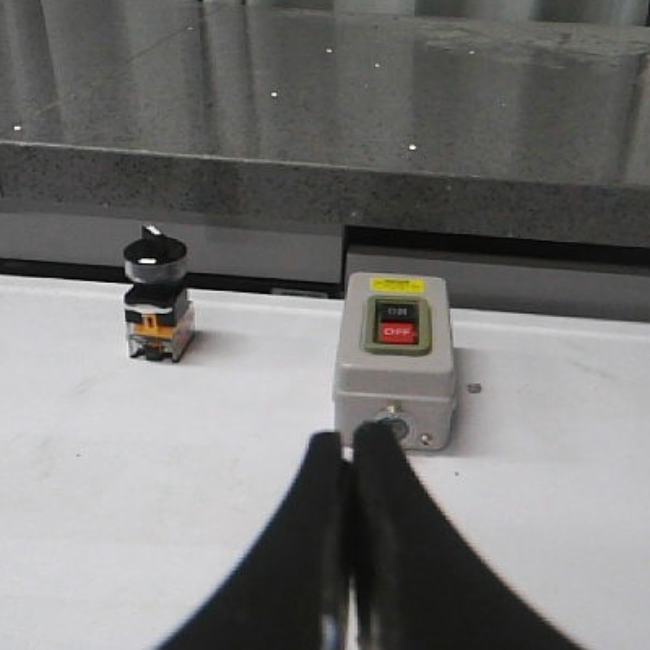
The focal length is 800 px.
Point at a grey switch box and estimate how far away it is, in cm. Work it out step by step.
Pixel: (395, 363)
Endpoints: (337, 357), (457, 366)
Size in pixels = √((457 − 337)² + (366 − 357)²) = 120 px
Real size ≈ 5.8 cm
Depth = focal length × real size / size in pixels = 800 × 5.8 / 120 = 38.7 cm
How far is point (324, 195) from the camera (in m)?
0.499
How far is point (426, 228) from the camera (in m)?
0.502
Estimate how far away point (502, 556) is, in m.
0.343
